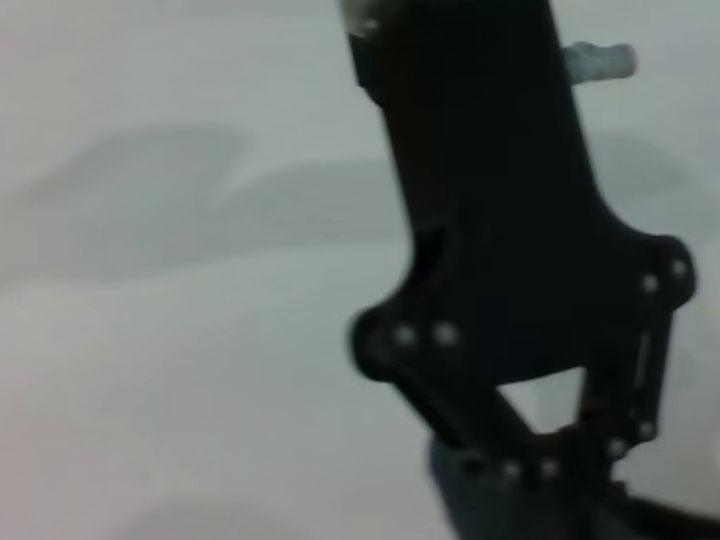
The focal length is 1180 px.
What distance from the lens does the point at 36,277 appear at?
0.499 m

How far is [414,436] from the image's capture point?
15.66 inches

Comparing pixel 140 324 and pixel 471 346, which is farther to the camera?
pixel 140 324

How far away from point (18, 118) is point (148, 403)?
23.4 centimetres

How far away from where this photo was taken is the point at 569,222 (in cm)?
26.3

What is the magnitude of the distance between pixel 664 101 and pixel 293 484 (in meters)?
0.262

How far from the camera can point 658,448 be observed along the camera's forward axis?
1.235 ft

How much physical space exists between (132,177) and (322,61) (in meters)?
0.123

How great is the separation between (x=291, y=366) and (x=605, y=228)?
0.630 ft

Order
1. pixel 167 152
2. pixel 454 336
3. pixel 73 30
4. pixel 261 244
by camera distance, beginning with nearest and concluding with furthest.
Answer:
pixel 454 336
pixel 261 244
pixel 167 152
pixel 73 30

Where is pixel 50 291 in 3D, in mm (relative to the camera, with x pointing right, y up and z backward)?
(-123, -8, -491)

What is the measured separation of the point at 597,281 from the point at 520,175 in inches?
1.17

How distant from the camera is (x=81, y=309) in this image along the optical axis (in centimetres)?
47.8

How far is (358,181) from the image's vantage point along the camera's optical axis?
522 mm

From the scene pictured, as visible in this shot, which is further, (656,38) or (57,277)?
(656,38)

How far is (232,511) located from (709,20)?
35.9cm

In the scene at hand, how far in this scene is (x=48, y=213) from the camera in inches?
21.09

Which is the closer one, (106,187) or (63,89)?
(106,187)

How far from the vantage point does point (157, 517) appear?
38.8 centimetres

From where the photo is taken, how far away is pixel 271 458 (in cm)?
40.0

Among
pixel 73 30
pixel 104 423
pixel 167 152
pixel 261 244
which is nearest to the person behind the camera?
pixel 104 423

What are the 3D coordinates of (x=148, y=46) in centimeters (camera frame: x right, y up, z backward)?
(-11.4, 12.1, -65.3)

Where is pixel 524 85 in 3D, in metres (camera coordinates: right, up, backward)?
(0.037, 0.041, -0.263)
